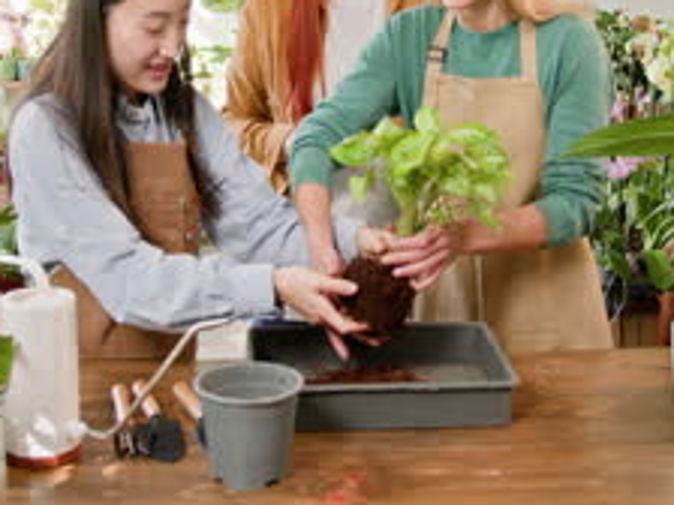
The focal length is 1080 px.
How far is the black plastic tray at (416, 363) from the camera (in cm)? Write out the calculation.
Opposite edges: (253, 359), (510, 359)
Actual size ≈ 35.8 cm
Apparent size = 510 - 253 = 257 px
Depth = focal length · actual size / apparent size = 1080 · 35.8 / 257 = 150.4 cm
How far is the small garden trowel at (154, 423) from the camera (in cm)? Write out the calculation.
Opposite edges: (145, 381), (145, 458)
Actual size ≈ 10.3 cm
Apparent size = 458 - 381 = 77 px
Depth = focal length · actual size / apparent size = 1080 · 10.3 / 77 = 144.5 cm
